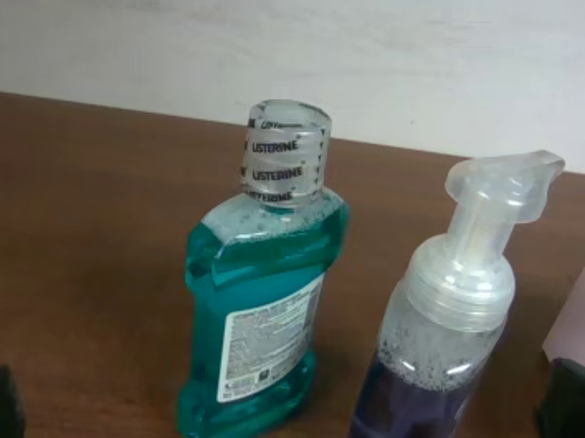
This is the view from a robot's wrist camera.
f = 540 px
For the teal mouthwash bottle, what's the left/right correction for the gripper? Measure in inches. Digits only. Use signs: + is right.
Answer: -0.3
Distance from the jaw tips to the teal mouthwash bottle along the approach axis? Measure in inches. Digits only.
Answer: 4.2
